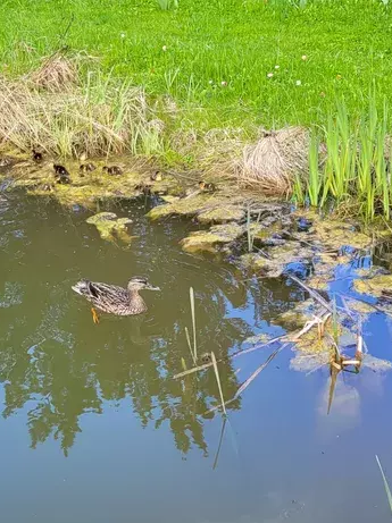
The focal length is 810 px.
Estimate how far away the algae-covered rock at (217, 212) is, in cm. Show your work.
Edge pixels: (196, 217), (245, 211)
True size ≈ 39.8 cm
Size in the image = √((245 - 196)² + (217 - 211)²) = 49 px
Depth = focal length · true size / size in the image = 810 · 39.8 / 49 = 657.9 cm
